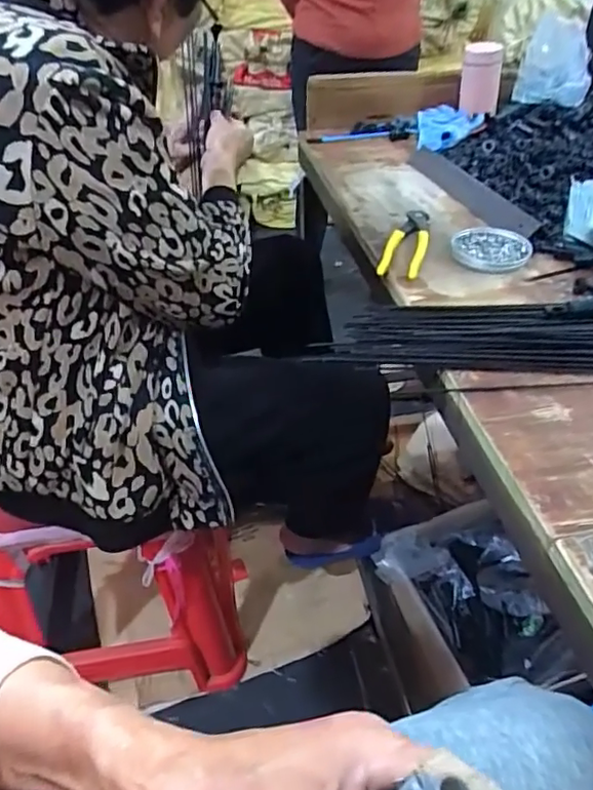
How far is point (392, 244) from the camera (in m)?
0.70
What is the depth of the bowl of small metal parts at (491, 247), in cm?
70.1
